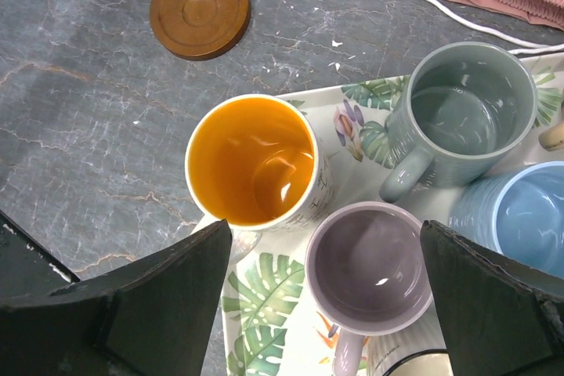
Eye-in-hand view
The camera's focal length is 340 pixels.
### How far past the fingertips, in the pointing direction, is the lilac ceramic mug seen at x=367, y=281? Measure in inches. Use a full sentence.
In the gripper's forward direction, the gap from the tips to the lilac ceramic mug seen at x=367, y=281 measures 1.9 inches.

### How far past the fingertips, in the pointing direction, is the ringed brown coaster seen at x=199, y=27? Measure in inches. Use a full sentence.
In the gripper's forward direction, the gap from the tips to the ringed brown coaster seen at x=199, y=27 measures 11.0 inches.

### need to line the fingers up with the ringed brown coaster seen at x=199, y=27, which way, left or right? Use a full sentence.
To center on the ringed brown coaster seen at x=199, y=27, the arm must translate left.

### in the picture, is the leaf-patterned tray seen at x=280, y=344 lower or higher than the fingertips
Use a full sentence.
The leaf-patterned tray seen at x=280, y=344 is lower in the picture.

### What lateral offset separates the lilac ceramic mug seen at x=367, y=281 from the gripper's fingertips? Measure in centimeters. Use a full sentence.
To be in line with the lilac ceramic mug seen at x=367, y=281, the fingertips should slide 3.8 centimeters to the right.

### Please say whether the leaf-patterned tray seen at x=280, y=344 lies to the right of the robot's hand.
no

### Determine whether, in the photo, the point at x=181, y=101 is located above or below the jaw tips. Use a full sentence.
The point at x=181, y=101 appears above the jaw tips in the photo.

